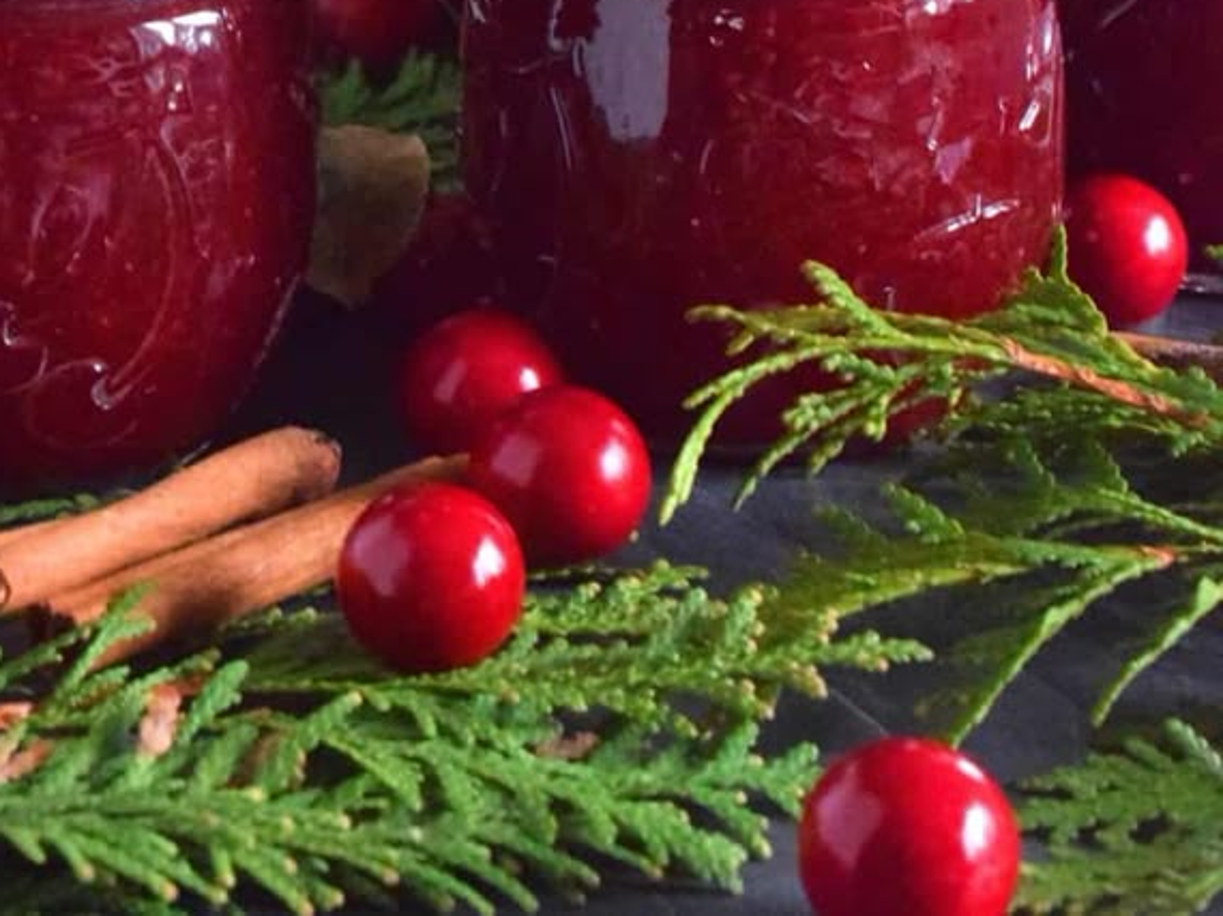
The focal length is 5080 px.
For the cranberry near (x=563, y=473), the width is 2.2 cm.
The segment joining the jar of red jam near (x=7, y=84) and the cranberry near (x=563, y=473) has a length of 8.2 cm.
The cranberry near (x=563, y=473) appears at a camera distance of 61.2 cm.
